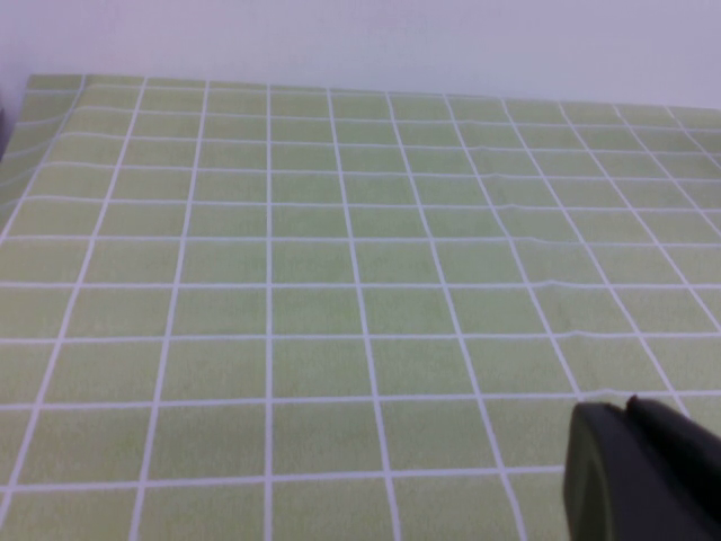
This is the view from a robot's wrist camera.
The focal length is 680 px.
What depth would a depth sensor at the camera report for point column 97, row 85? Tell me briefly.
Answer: Looks like 21.4 inches.
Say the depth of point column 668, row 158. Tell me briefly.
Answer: Roughly 21.0 inches from the viewpoint.
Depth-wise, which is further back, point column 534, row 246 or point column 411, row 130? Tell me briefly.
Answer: Probably point column 411, row 130.
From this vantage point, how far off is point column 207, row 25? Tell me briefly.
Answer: 21.2 inches from the camera.
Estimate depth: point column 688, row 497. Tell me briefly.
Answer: It's 3.3 inches away.
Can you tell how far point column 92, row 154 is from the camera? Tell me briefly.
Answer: 18.2 inches.
